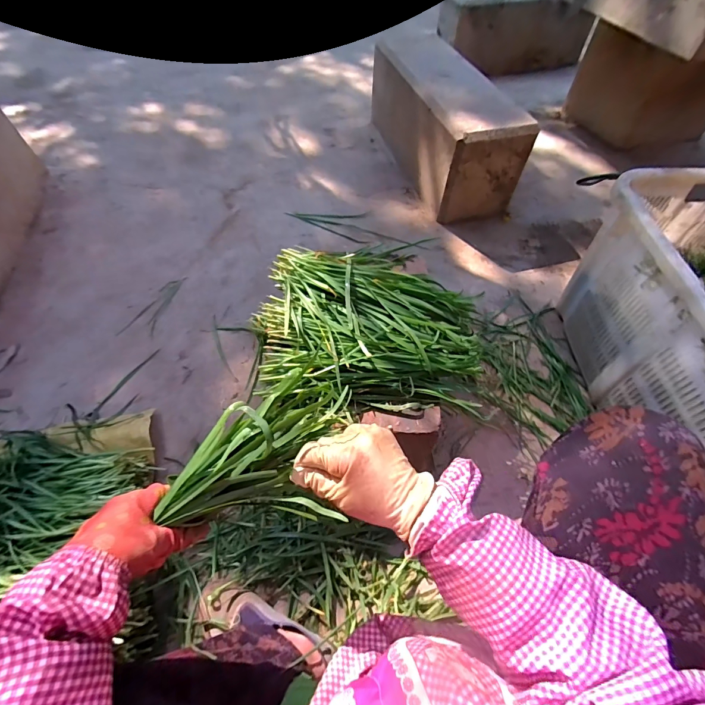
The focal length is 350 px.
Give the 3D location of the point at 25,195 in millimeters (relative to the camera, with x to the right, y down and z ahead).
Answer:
(-1008, -484, 1081)

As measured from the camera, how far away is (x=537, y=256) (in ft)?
3.384

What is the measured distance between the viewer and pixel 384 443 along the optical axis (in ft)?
1.040

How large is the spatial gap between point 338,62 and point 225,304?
149.5 cm

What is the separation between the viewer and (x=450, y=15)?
4.848ft

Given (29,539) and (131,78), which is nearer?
(29,539)

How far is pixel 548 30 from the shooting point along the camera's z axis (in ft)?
4.887

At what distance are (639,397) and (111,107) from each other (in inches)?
79.05

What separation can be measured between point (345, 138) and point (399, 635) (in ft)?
4.950

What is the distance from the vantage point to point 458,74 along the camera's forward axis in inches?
41.75

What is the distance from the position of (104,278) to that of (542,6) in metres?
1.955

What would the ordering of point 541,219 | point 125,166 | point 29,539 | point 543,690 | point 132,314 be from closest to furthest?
point 543,690 < point 29,539 < point 132,314 < point 541,219 < point 125,166

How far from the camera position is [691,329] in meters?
0.526

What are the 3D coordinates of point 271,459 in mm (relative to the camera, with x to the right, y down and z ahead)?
(-79, 105, 343)

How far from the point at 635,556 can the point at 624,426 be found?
11.3 centimetres

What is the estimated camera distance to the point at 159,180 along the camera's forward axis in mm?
1196

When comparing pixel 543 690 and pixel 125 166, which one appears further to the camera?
pixel 125 166

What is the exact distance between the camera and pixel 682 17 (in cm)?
82.8

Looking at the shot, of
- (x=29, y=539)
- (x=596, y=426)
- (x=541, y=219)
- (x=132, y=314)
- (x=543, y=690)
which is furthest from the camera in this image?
(x=541, y=219)

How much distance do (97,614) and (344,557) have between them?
16.57 inches

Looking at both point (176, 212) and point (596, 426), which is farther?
point (176, 212)

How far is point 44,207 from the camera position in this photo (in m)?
1.121

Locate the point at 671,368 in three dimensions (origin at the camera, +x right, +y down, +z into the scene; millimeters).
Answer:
(518, 26, 566)
